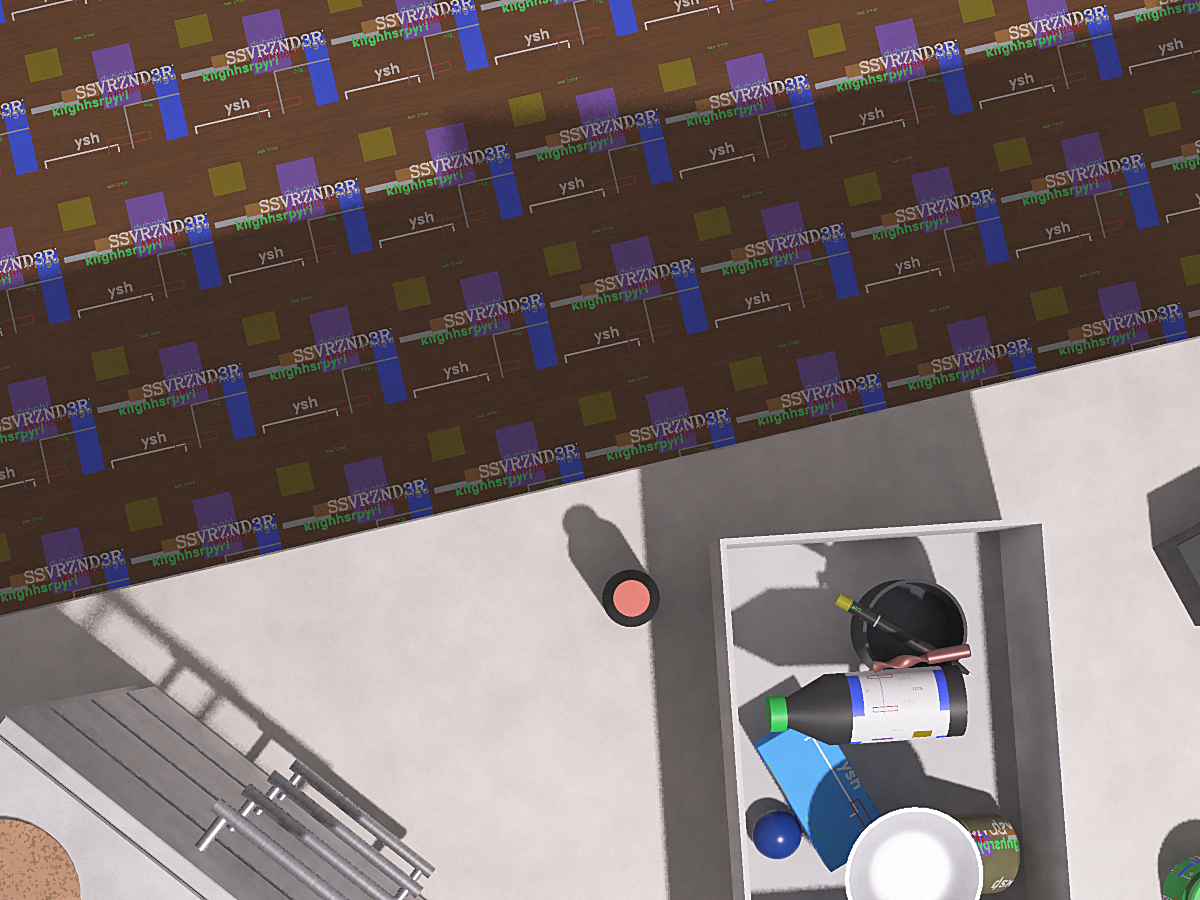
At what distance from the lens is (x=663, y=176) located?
2.962 metres

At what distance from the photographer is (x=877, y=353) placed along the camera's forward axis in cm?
294.9

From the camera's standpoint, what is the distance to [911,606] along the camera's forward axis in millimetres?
2209

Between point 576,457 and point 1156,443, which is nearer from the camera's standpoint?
point 1156,443

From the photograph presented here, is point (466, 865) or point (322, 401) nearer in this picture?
point (466, 865)

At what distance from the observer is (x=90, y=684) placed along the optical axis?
87.15 inches

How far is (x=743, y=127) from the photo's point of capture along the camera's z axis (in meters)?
2.966

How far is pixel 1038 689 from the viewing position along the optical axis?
2067 mm

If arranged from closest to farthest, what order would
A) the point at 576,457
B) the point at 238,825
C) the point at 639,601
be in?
the point at 238,825, the point at 639,601, the point at 576,457

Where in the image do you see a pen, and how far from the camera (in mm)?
(891,629), 2092 mm

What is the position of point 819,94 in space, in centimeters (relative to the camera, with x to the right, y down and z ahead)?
(25.8, -41.8, 296.8)

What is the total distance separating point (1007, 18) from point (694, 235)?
450 millimetres

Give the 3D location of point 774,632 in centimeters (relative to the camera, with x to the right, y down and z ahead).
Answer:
(15.3, 16.0, 221.2)

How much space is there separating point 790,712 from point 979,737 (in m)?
0.242

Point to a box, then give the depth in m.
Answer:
(819, 792), 2.134 m

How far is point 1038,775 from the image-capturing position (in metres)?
2.096

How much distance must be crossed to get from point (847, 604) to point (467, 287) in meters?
0.986

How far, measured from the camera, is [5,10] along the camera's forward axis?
2976 mm

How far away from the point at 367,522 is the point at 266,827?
0.999m
